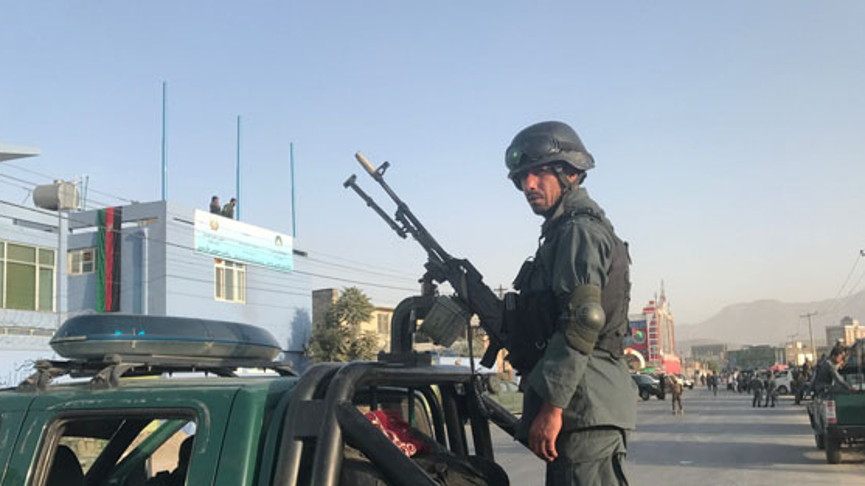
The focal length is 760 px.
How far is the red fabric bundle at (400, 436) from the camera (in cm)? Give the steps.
Endpoints: (371, 409), (420, 455)
True span ≈ 24.4 cm
Apparent span = sqrt((420 - 371)^2 + (455 - 409)^2) = 67 px
Distance = focal length * true span / apparent span = 760 * 24.4 / 67 = 276.8 cm
